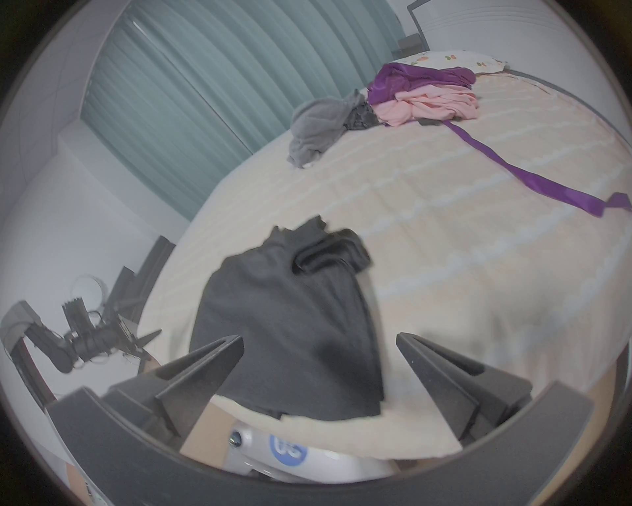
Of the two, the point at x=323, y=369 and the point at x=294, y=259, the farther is the point at x=294, y=259.
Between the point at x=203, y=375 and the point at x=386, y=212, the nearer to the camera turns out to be the point at x=203, y=375.
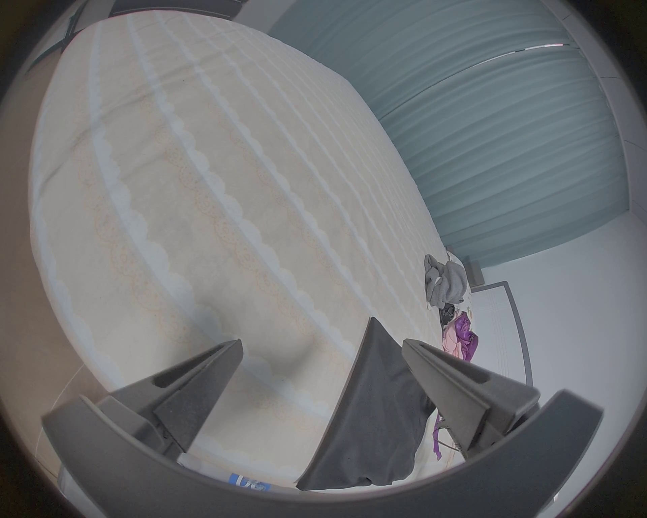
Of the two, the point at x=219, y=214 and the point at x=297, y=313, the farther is the point at x=297, y=313.
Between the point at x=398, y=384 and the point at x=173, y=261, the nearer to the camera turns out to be the point at x=173, y=261.
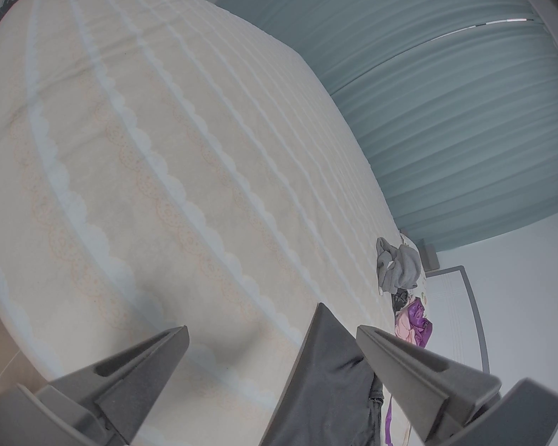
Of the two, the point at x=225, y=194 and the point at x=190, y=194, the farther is the point at x=225, y=194.
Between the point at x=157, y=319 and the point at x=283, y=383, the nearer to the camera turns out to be the point at x=157, y=319.
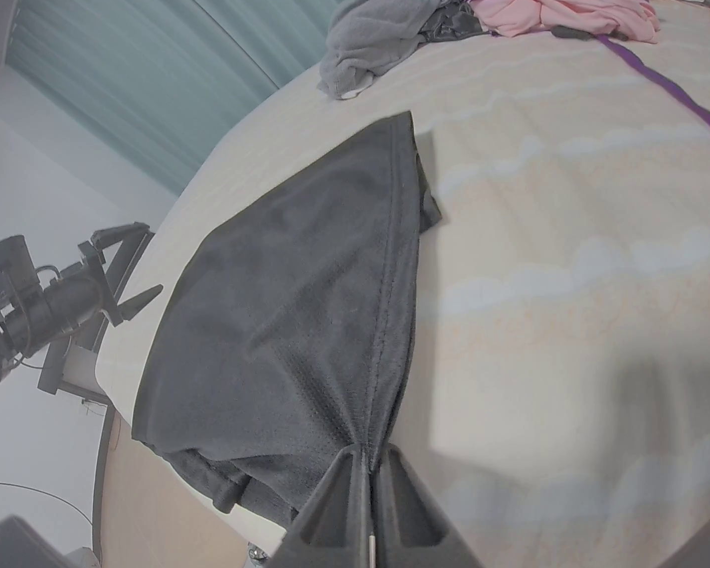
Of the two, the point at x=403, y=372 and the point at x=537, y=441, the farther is the point at x=403, y=372.
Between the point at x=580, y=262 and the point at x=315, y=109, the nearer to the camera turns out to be the point at x=580, y=262.
